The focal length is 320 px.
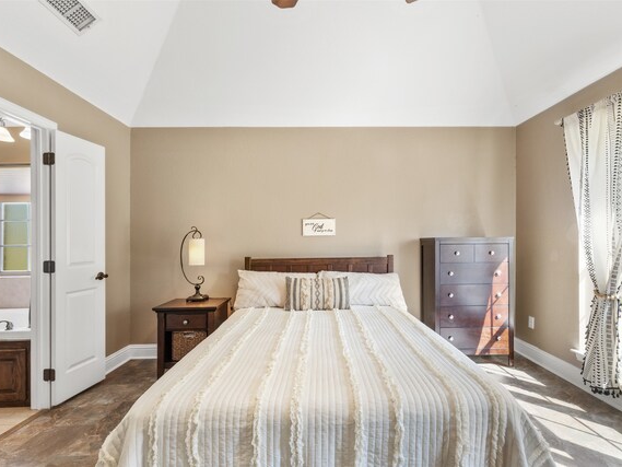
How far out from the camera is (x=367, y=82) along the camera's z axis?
322cm

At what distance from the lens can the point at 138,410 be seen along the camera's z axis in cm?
122

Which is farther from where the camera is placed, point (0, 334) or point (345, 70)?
point (345, 70)

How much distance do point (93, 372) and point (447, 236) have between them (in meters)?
3.67

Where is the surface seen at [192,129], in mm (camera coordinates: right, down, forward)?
(-1292, -1140, 3558)

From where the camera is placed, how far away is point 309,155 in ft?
11.7

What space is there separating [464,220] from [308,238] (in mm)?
1750

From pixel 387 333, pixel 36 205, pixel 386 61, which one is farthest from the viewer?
pixel 386 61

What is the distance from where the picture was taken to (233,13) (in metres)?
2.76

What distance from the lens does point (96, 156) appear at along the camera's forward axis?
291 cm

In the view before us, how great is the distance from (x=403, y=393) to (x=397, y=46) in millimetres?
2952

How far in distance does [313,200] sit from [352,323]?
5.27ft

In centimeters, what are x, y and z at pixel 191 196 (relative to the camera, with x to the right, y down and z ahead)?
(-130, -41, 356)

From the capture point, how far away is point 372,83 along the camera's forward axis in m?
3.23

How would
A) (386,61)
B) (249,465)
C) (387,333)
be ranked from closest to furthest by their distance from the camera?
(249,465) < (387,333) < (386,61)

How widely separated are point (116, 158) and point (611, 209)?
4354 mm

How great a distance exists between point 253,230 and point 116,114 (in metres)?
1.79

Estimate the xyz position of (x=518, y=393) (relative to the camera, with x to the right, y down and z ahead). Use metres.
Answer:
(1.68, 1.29, 2.57)

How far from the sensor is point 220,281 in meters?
3.56

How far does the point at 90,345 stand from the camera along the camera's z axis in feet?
9.25

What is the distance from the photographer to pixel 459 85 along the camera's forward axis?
3.25 meters

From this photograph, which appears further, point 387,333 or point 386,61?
point 386,61

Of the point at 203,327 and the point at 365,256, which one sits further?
the point at 365,256
